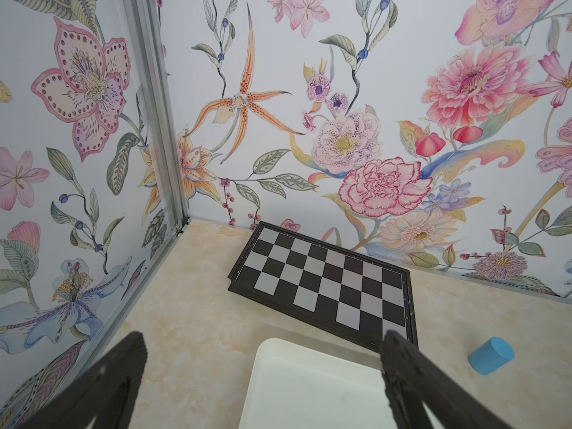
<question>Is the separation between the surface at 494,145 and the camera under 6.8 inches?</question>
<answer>no</answer>
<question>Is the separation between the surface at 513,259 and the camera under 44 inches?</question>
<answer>yes</answer>
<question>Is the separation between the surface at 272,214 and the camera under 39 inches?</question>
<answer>yes</answer>
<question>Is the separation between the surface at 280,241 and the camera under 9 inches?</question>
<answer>no</answer>
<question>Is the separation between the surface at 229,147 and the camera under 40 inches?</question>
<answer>yes</answer>
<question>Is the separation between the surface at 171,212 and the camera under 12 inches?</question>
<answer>no</answer>
